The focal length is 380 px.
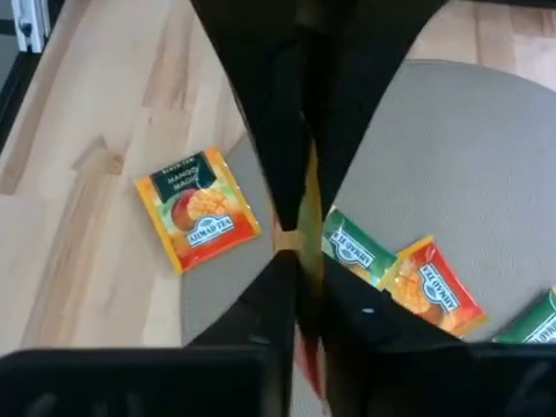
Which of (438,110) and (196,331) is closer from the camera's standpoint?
(196,331)

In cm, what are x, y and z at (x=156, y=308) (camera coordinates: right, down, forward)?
(-7.9, 6.6, 24.6)

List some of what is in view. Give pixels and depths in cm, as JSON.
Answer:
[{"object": "mat", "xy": [240, 255], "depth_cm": 25.9}]

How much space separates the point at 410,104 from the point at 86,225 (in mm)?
263

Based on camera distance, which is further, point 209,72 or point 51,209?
point 209,72

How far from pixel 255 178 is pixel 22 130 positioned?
18.7 cm

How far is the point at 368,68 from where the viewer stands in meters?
0.075

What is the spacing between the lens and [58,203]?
0.882 feet

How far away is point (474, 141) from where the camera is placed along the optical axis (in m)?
0.294

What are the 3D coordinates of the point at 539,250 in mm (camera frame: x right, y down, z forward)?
(184, 30, 265)

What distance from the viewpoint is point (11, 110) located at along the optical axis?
29.4 centimetres

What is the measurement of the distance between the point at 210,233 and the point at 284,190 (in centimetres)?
17.8

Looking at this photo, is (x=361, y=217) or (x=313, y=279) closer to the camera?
(x=313, y=279)

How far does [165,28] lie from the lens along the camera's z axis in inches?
12.81

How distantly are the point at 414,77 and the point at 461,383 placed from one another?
31.7cm

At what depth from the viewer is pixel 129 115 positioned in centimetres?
29.5

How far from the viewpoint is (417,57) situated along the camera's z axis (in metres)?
0.321

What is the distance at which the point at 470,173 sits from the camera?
284 mm
